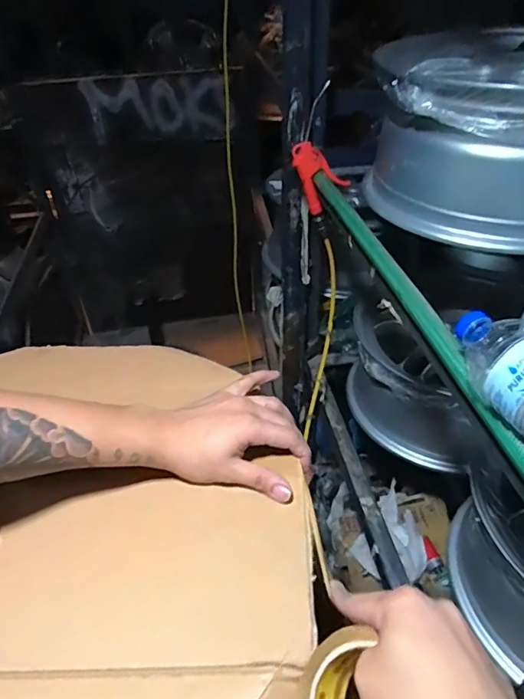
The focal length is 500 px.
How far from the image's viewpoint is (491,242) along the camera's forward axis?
750 mm

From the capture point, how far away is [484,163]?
0.711 meters

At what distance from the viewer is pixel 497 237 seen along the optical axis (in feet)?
2.441

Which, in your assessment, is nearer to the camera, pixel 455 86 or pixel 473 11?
pixel 455 86

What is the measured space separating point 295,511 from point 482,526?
0.474 metres

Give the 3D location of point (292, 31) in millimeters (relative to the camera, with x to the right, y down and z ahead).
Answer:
(62, -648, 1026)

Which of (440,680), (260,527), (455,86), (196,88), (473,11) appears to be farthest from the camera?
(196,88)

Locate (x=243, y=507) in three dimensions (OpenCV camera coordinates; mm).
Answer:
(-16, 138, 442)

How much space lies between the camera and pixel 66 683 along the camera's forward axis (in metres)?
0.345

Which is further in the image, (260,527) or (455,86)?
(455,86)

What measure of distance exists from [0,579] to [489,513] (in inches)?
26.23

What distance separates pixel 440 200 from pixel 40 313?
73.08 inches

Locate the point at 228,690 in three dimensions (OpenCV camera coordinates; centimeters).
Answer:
(-2.2, 22.3, 32.9)

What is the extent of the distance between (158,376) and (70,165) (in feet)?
6.486

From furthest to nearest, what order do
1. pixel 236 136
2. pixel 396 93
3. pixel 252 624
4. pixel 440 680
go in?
1. pixel 236 136
2. pixel 396 93
3. pixel 252 624
4. pixel 440 680

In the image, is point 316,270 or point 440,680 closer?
point 440,680

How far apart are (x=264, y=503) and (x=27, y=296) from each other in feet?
6.568

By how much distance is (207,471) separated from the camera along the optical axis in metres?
0.449

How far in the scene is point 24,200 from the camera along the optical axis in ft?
7.610

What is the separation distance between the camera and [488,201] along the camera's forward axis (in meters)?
0.739

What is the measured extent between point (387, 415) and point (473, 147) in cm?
66.5

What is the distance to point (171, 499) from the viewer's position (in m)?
0.456

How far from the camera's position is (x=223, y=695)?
1.073 ft
